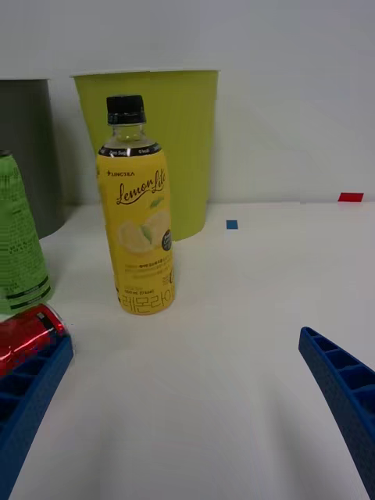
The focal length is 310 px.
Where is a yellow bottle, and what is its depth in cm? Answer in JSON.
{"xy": [140, 223], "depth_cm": 26.9}
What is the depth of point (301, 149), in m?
0.556
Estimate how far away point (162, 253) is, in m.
0.295
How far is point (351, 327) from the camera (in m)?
0.299
